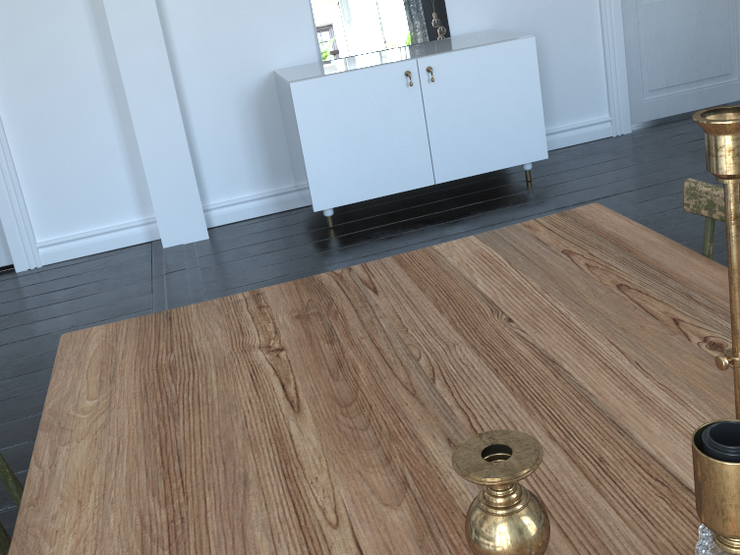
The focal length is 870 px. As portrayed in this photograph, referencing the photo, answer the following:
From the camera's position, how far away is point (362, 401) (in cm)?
114

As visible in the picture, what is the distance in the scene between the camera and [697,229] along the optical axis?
11.1 ft

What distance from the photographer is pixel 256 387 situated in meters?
1.22

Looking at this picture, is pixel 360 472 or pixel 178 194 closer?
pixel 360 472

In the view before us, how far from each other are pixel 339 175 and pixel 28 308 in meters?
1.46

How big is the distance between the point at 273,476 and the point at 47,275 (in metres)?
3.50

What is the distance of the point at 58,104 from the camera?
4.14 metres

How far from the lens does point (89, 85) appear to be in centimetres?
415

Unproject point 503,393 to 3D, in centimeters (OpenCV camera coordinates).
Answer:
(17, 14, 110)

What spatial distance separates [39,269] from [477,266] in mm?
3339

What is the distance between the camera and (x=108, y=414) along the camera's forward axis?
122 centimetres

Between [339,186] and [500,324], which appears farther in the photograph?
[339,186]

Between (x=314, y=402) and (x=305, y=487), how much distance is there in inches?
7.3

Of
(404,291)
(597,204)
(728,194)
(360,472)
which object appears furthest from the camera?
(597,204)

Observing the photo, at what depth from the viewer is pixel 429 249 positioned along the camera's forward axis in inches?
63.6

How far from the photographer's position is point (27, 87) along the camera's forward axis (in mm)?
4086

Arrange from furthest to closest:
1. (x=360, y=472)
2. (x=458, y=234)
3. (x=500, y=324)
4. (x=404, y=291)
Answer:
(x=458, y=234), (x=404, y=291), (x=500, y=324), (x=360, y=472)

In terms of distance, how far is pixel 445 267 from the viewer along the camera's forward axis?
1516 millimetres

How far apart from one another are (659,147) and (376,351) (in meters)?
3.69

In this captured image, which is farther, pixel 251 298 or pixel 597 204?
pixel 597 204

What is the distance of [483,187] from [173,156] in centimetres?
154

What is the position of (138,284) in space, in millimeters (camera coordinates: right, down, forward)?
(-1016, 25, 3877)

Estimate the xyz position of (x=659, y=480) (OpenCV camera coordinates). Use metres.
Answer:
(0.29, 0.20, 0.89)
